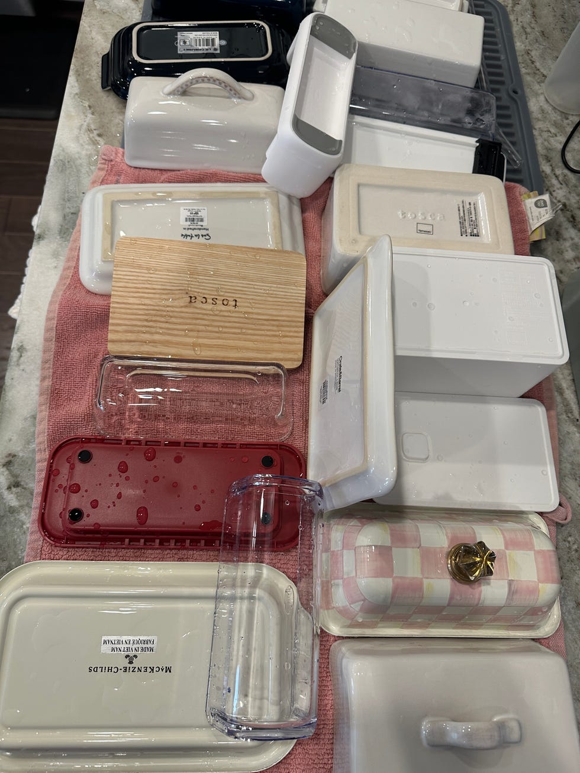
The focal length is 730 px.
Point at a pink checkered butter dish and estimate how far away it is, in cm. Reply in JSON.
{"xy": [438, 575], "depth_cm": 50.5}
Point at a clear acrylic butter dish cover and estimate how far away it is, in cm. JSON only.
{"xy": [265, 614], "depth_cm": 52.6}
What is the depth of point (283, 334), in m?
0.580
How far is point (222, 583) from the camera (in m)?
0.528
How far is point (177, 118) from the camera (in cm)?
59.7
